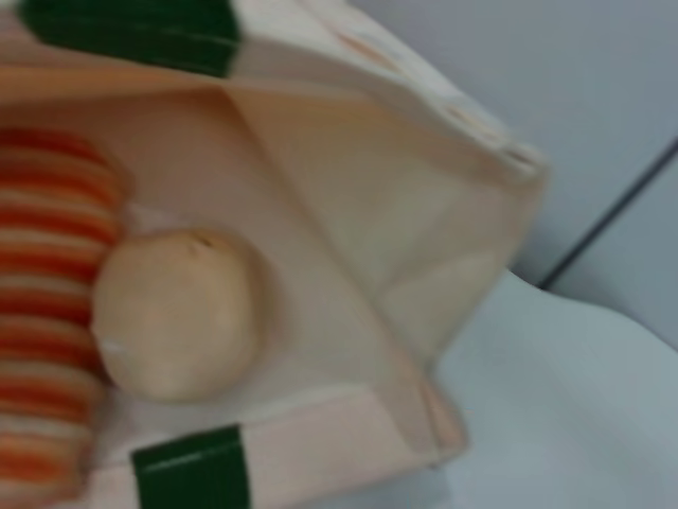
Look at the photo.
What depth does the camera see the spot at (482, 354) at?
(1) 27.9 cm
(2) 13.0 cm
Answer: 1
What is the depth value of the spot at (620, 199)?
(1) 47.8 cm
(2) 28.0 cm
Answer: 2
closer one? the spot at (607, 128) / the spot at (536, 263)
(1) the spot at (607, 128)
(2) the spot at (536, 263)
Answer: 1
